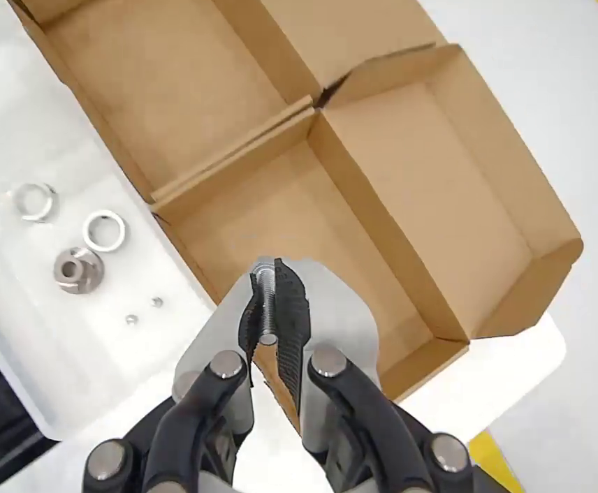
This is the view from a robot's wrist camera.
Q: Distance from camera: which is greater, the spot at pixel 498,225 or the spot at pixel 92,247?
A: spot at pixel 498,225
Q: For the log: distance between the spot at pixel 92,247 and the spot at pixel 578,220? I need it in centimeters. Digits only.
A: 155.0
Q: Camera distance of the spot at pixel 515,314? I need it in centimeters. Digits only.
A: 37.4
